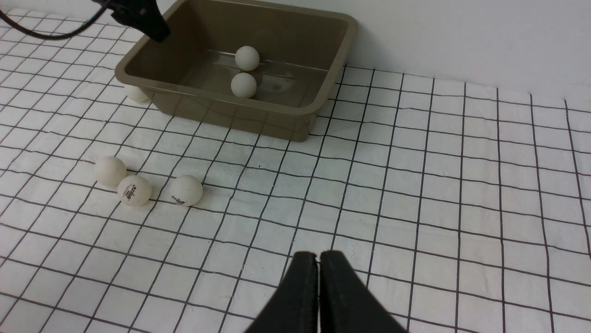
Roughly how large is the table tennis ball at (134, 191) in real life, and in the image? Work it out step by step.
Real size ≈ 4.0 cm
Edges: (134, 175), (134, 206)
Size in pixels = 206 - 175 = 31 px
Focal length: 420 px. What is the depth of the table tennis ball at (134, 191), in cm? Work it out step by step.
Distance from the camera = focal length · real size / size in pixels = 420 · 4.0 / 31 = 54.2 cm
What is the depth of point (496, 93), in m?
0.65
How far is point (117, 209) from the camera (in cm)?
54.7
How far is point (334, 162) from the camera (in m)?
0.58
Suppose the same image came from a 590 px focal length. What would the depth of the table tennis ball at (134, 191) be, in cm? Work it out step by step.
Distance from the camera = focal length · real size / size in pixels = 590 · 4.0 / 31 = 76.1 cm
